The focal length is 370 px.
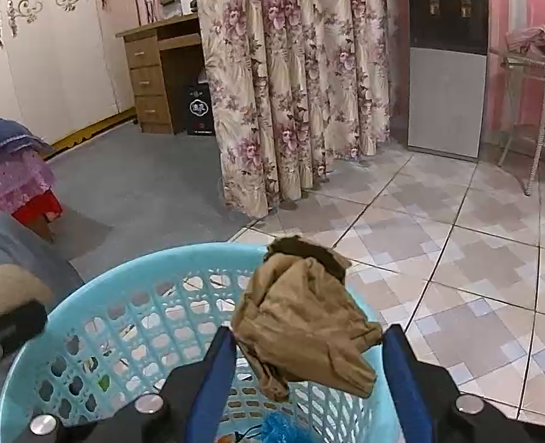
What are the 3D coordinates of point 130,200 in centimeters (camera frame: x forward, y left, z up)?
(157.6, 63.1, 9.8)

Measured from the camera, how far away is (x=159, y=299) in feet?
0.977

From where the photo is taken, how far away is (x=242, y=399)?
360 millimetres

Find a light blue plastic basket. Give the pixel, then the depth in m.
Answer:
[77, 299], 0.256 m

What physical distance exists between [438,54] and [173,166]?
1.358 meters

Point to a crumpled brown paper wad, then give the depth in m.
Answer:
[300,317], 0.105 m

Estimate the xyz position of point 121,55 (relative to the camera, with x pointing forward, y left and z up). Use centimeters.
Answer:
(267.1, 125.7, 135.7)

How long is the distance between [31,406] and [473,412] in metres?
0.257

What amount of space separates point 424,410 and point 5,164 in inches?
55.14

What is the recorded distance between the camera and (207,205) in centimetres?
142.5

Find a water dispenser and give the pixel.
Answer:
(446, 45)

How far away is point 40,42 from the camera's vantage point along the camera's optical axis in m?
2.084

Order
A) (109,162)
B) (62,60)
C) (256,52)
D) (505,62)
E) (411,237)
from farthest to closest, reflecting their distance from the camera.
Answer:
1. (62,60)
2. (109,162)
3. (505,62)
4. (411,237)
5. (256,52)

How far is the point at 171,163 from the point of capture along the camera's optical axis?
73.89 inches

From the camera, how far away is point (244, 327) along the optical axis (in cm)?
10.9

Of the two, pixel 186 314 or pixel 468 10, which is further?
pixel 468 10

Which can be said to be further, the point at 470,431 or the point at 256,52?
the point at 256,52

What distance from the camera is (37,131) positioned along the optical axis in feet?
7.493

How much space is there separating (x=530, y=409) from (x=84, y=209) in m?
1.778

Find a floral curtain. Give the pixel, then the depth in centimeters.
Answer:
(288, 69), 105.9 centimeters

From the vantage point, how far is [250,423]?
0.376m
